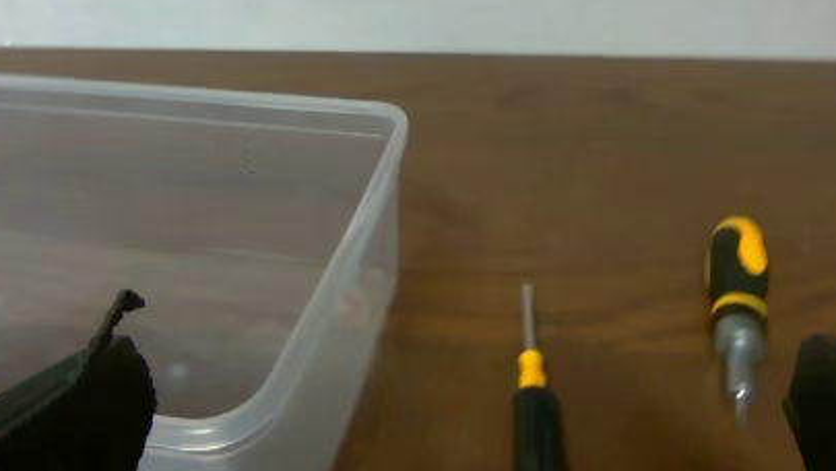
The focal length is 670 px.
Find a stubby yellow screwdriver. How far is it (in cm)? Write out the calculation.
Location: (740, 259)
Endpoints: (711, 319), (766, 319)
Span in pixels = 766 - 711 = 55 px
Actual span ~ 2.5 cm
Distance from the camera = focal length * actual span / span in pixels = 670 * 2.5 / 55 = 30.5 cm
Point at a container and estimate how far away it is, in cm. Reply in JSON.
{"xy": [19, 193], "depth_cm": 36.3}
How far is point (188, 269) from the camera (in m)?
0.37
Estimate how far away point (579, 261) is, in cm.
37.5
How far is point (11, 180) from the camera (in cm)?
35.9
